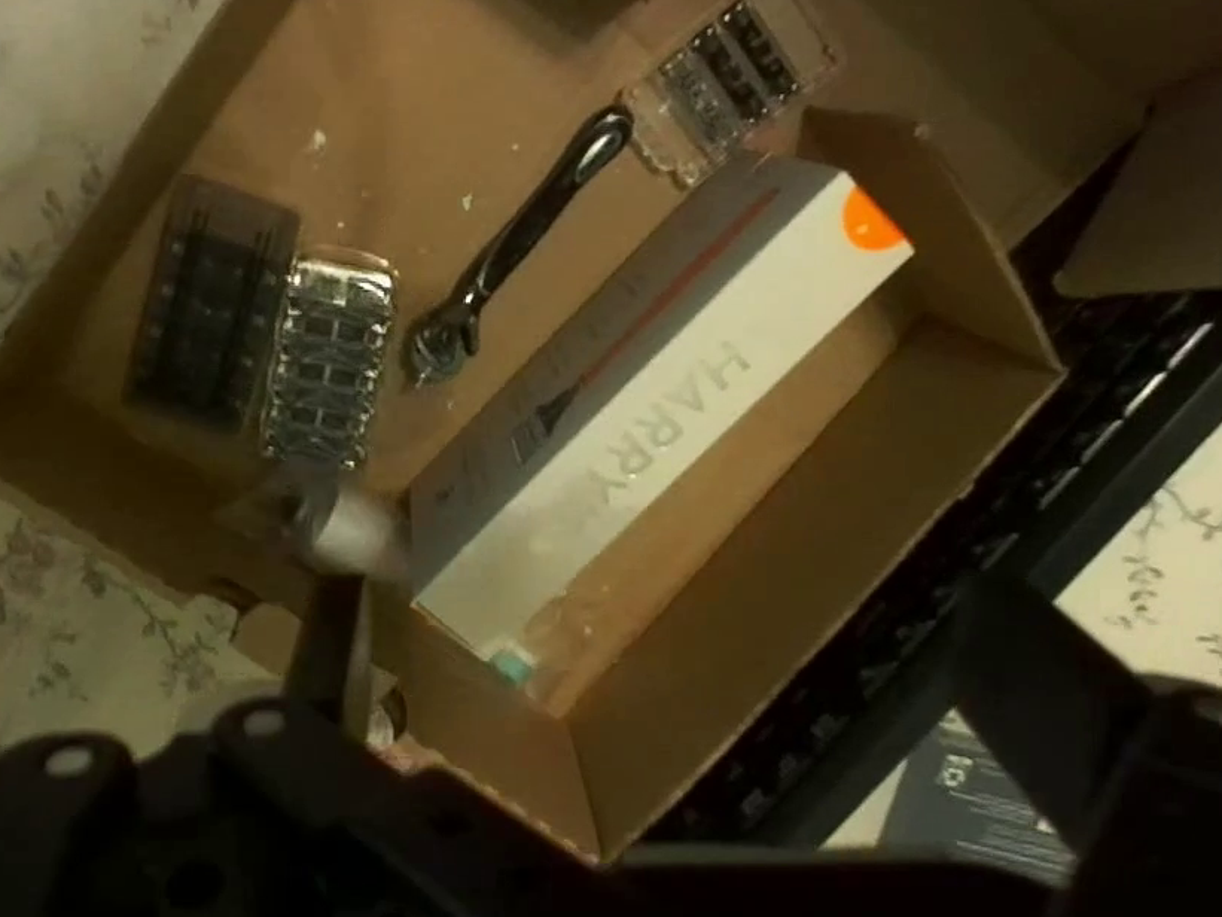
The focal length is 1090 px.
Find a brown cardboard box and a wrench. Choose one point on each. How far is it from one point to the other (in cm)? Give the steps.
Brown cardboard box: at (741, 633), depth ≈ 43.4 cm
Wrench: at (532, 231), depth ≈ 42.4 cm
Gap in the image plane ≈ 17.9 cm
Depth gap = 43.4 − 42.4 = 1.0 cm
Distance = √(gap in the image plane² + depth gap²) = √(17.9² + 1.0²) = 17.9 cm
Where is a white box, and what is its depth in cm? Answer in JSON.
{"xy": [642, 441], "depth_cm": 34.7}
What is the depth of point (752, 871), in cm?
9.5
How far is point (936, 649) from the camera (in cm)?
36.3
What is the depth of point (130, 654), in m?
0.48
